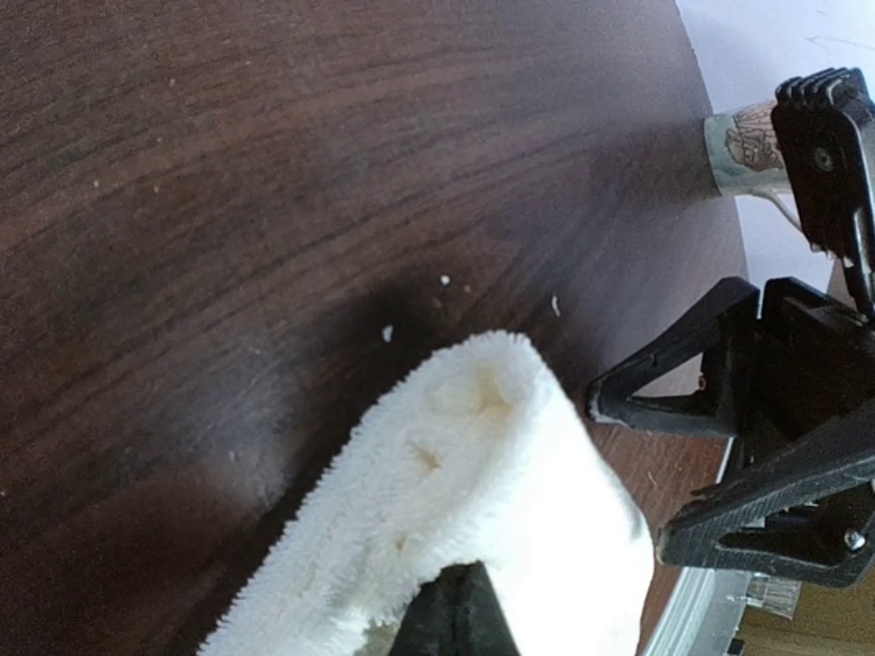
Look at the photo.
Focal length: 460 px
Q: Forward distance along the gripper's pointing direction, fingertips to the mug seen at <745, 157> in centimeters? Just the number.
A: 27.4
Q: does the gripper need to shift left to line up with the mug seen at <745, 157>
Reply YES or NO.
A: NO
Q: How far apart sideways are the gripper tips and the towel seen at <472, 465>, and in what direction in centimeters? Just the number. Positive means right.
A: 0.3
Q: you need to point at the mug seen at <745, 157> - up or down in your camera picture?
A: up
Q: Give the vertical distance between the gripper's pointing direction and the towel seen at <472, 465> in the hand-mounted camera view. Report lengths in centimeters. Just the number. Positive means down.
A: -3.5
